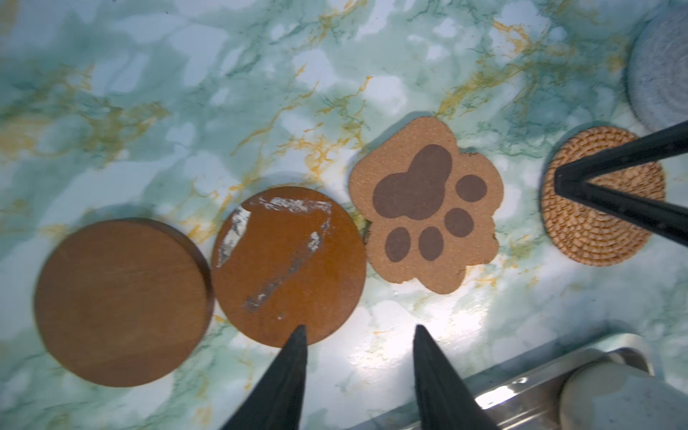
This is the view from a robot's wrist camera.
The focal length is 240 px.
The distance from the camera to the point at <454, 318> is 19.7cm.
In camera coordinates, the point at <313, 53> has a depth of 17.7cm.
The Euclidean distance from the point at <290, 108> to the point at <454, 318> measures 20.2cm.
The point at <81, 245> and the point at <313, 53> are 19.9cm apart.
